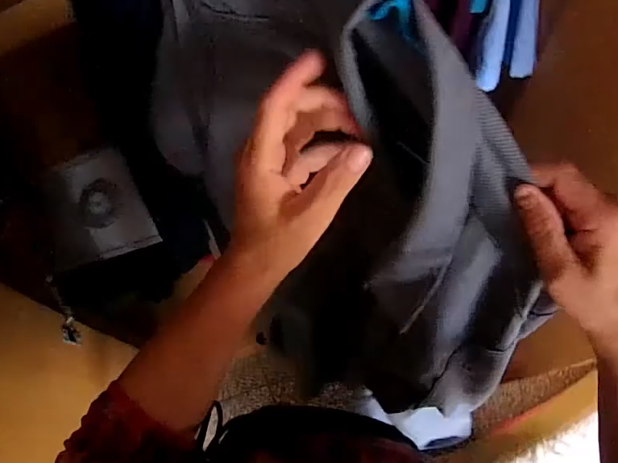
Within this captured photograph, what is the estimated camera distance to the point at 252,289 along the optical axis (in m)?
0.316

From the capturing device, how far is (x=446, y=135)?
0.789 feet

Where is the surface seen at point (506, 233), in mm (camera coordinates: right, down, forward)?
(122, 2, 289)

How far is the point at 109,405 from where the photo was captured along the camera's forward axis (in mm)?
318

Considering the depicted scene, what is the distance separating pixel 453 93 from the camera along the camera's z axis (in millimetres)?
236

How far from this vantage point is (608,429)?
0.966 ft

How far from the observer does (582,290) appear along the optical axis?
0.249 meters

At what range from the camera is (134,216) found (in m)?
1.128

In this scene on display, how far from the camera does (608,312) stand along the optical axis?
0.253 meters

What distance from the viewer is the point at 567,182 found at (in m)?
0.248

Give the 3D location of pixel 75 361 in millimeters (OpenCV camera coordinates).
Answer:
(-342, 193, 650)

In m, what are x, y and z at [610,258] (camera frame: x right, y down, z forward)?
(0.170, 0.016, 0.241)

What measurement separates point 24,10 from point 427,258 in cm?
88.3

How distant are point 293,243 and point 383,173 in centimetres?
8.9
